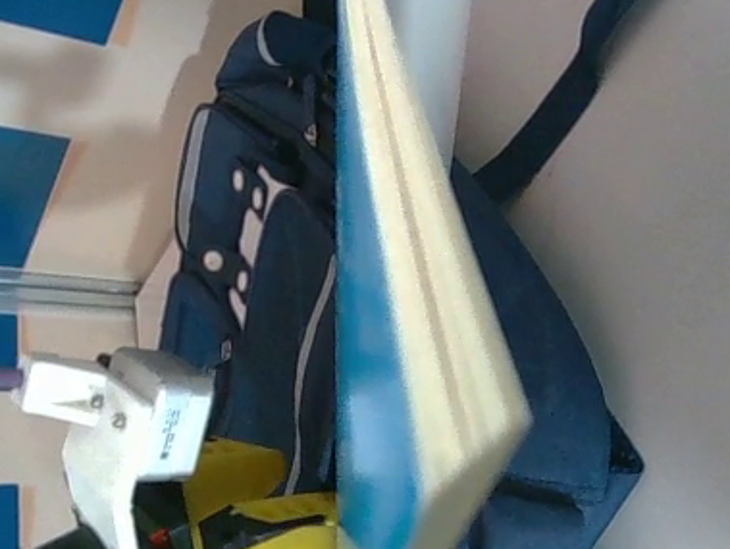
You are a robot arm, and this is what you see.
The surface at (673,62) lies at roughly 31.8 cm from the camera.
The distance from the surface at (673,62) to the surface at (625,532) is 19.5 cm.
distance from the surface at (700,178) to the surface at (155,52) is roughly 48.5 cm
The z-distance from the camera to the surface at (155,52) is 64.2 cm.
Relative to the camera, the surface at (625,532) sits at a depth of 31.3 cm.
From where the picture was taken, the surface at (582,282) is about 34.7 cm away.
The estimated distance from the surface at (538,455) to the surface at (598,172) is 13.2 cm.
